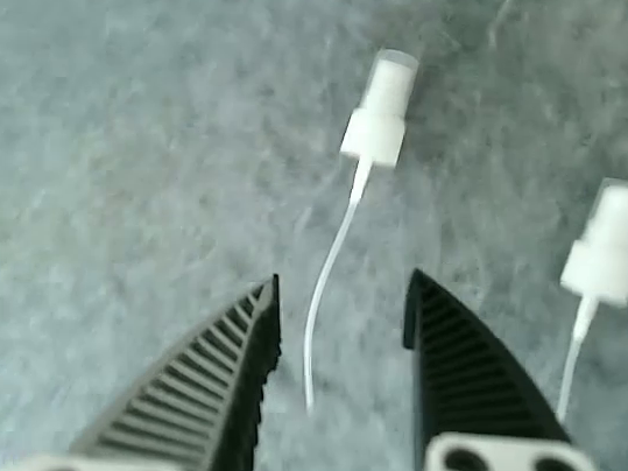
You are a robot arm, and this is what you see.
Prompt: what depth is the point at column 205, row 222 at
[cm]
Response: ~23.4 centimetres

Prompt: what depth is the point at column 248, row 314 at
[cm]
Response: ~11.8 centimetres

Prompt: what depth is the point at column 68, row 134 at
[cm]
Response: ~24.9 centimetres

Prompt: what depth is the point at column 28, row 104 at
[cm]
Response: ~25.5 centimetres

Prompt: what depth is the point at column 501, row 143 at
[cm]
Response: ~20.2 centimetres

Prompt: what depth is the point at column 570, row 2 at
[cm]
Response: ~19.3 centimetres

